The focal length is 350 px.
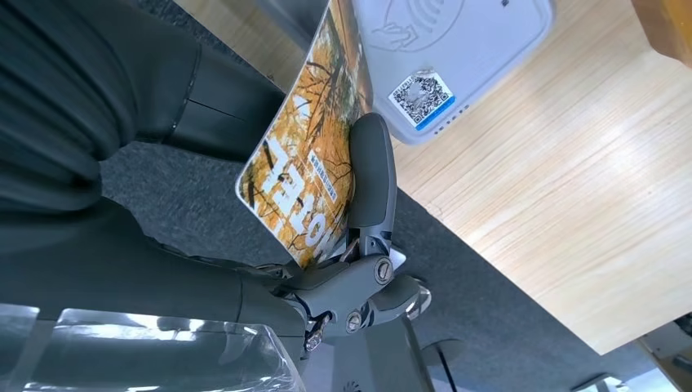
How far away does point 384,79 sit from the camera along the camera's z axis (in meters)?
0.151

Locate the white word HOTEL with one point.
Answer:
(290, 193)

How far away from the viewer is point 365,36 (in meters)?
0.141

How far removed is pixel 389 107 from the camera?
159 mm

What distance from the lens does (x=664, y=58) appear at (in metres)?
0.192
